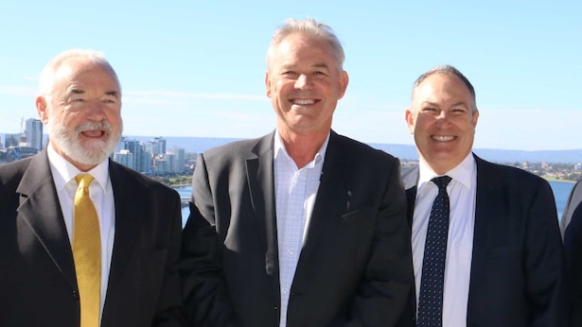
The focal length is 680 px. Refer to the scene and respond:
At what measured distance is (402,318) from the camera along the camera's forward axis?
3.02 m

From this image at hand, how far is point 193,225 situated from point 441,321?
3.82ft

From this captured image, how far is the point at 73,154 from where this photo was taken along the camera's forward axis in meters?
2.84

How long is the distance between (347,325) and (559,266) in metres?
0.97

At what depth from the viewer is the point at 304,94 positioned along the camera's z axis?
2985 mm

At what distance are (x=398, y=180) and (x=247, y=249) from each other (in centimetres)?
75

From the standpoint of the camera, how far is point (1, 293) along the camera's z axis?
2649 mm

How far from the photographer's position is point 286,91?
9.86 ft

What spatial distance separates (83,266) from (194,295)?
49cm

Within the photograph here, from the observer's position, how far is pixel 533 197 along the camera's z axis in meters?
3.02

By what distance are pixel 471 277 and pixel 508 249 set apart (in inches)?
8.1

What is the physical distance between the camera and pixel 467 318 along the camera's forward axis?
9.42 ft

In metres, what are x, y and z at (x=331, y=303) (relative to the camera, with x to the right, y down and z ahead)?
(0.17, 0.59, 2.86)

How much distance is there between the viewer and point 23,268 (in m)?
2.66

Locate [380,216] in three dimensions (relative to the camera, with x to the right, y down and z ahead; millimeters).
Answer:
(392, 233, 2956)

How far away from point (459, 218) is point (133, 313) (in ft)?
4.81

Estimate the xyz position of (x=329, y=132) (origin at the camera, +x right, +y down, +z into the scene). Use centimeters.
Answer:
(18, -14, 320)

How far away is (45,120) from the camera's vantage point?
2.89m
